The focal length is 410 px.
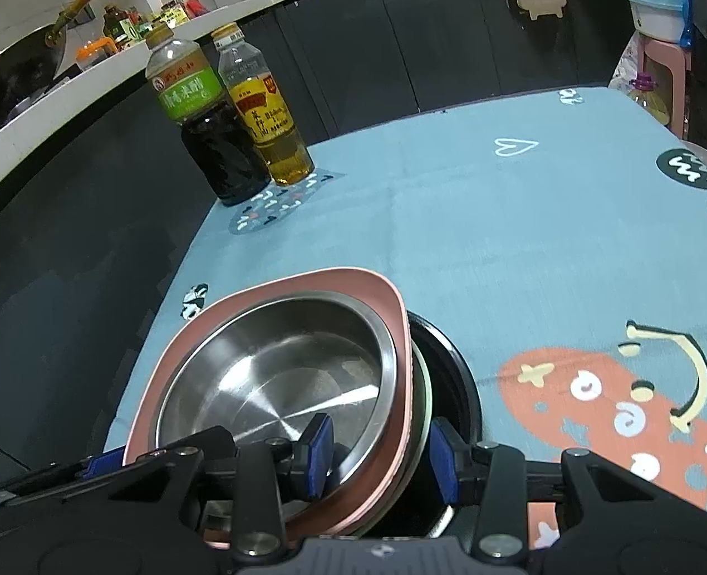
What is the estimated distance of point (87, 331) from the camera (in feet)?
1.36

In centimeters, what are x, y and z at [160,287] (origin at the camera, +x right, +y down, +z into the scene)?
(-28.2, -0.5, 56.1)

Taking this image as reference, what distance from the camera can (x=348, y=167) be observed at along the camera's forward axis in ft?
1.53

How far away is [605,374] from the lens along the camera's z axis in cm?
19.4

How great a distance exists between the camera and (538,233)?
0.29 metres

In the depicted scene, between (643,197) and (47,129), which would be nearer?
(643,197)

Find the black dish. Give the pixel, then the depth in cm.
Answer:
[453, 384], 16.4 cm

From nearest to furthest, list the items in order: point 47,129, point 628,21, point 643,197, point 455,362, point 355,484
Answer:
point 355,484
point 455,362
point 643,197
point 47,129
point 628,21

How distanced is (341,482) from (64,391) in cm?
40.5

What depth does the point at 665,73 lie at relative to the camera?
0.75m

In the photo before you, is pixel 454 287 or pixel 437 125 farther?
pixel 437 125

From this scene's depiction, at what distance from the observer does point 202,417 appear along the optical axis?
179 millimetres

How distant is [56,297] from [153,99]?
1.278ft

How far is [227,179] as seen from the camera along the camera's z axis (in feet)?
1.58

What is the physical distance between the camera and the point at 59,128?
0.39 m

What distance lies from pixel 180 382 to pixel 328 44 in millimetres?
1468

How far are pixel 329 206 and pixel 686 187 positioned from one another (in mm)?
343

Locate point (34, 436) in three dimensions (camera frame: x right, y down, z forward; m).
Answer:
(-0.328, 0.140, 0.308)
